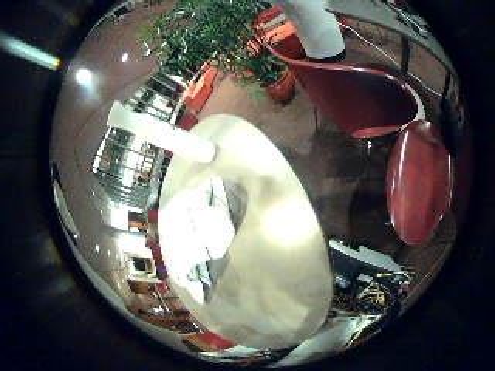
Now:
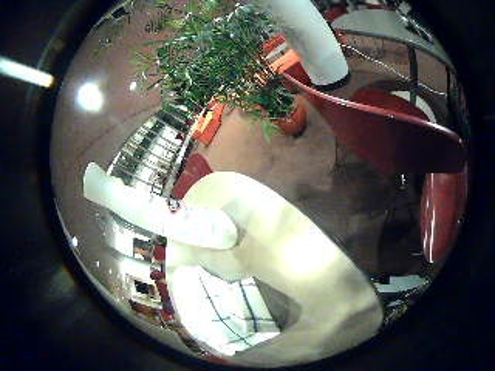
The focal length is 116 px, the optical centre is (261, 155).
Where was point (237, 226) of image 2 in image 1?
[216, 147]
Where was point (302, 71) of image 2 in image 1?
[297, 44]
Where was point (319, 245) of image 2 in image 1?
[261, 142]
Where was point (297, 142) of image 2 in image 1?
[285, 109]
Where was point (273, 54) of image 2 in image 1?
[268, 25]
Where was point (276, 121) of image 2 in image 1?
[265, 87]
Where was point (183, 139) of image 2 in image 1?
[173, 107]
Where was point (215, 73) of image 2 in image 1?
[209, 39]
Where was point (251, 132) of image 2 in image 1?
[241, 98]
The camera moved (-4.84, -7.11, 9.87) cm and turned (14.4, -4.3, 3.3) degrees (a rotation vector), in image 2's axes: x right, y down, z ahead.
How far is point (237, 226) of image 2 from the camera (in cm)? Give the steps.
Same point in image 1: (216, 147)
Lens distortion: too large to triangulate
Depth by eye ~ 19.0 cm
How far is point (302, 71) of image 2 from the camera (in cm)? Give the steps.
Same point in image 1: (297, 44)
Lens distortion: too large to triangulate
Depth by eye ~ 135.6 cm
